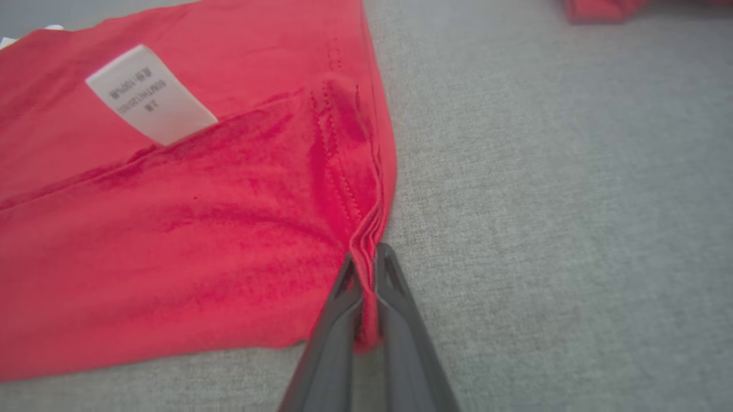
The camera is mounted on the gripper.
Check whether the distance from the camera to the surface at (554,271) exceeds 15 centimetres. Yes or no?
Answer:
no
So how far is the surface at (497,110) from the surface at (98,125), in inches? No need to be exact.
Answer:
8
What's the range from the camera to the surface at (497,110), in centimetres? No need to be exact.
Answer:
11
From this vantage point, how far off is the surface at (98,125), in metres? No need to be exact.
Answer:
0.15
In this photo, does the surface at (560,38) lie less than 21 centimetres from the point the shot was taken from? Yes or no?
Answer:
yes
